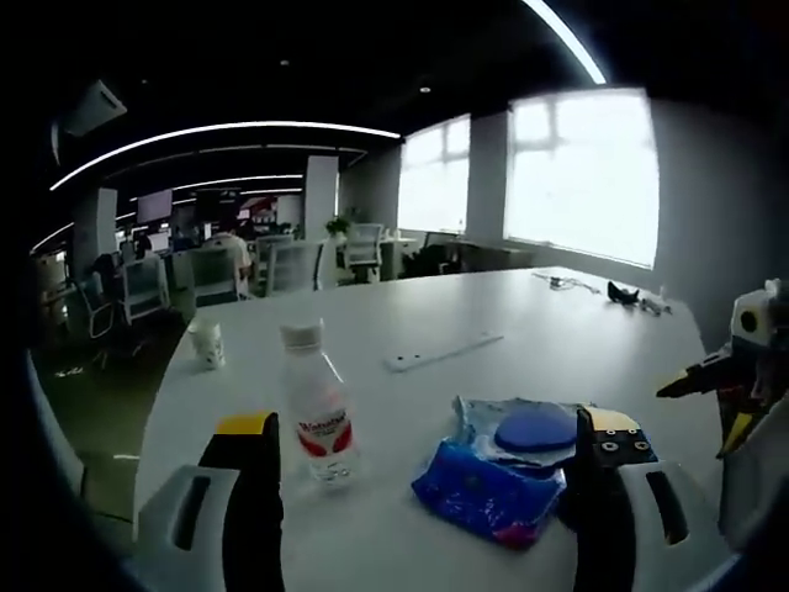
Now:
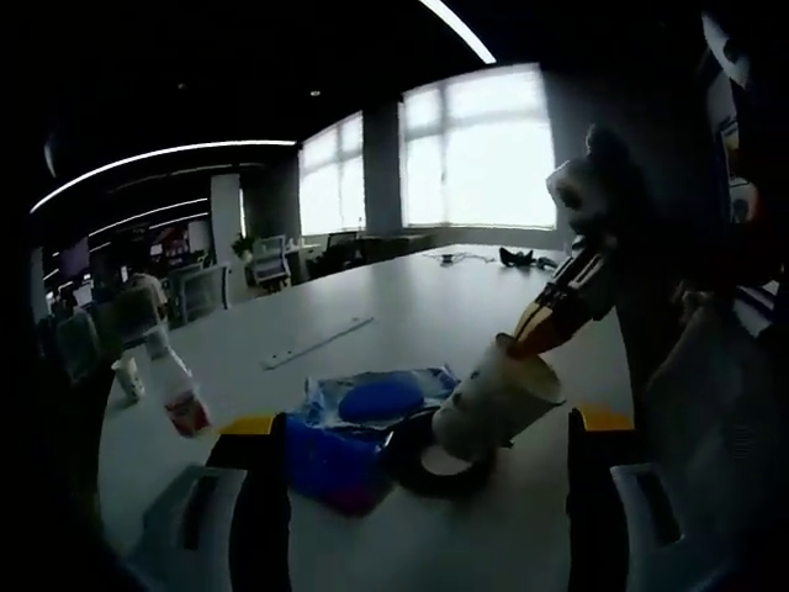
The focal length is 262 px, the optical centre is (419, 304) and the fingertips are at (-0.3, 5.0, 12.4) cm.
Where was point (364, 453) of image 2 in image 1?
[545, 493]
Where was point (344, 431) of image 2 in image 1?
[509, 463]
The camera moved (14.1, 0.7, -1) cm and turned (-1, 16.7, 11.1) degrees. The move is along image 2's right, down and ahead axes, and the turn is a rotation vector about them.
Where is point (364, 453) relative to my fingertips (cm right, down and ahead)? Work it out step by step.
Same point in image 1: (545, 493)
Lens distortion: too large to triangulate
Estimated depth ~ 21.5 cm
Right of the camera ~ -5.2 cm
Down from the camera ~ 14.1 cm
Offset = (right, down, depth) - fingertips = (-5.2, 14.1, 21.5) - (-0.3, 5.0, 12.4) = (-4.9, 9.1, 9.1) cm
If I closed now, would that point be between the fingertips? no
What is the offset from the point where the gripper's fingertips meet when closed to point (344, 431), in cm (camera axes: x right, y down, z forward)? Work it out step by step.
Same point in image 1: (509, 463)
Lens distortion: too large to triangulate
Estimated depth ~ 26.6 cm
Right of the camera ~ -8.6 cm
Down from the camera ~ 14.6 cm
Offset = (right, down, depth) - fingertips = (-8.6, 14.6, 26.6) - (-0.3, 5.0, 12.4) = (-8.3, 9.6, 14.2) cm
If I closed now, would that point be between the fingertips? no
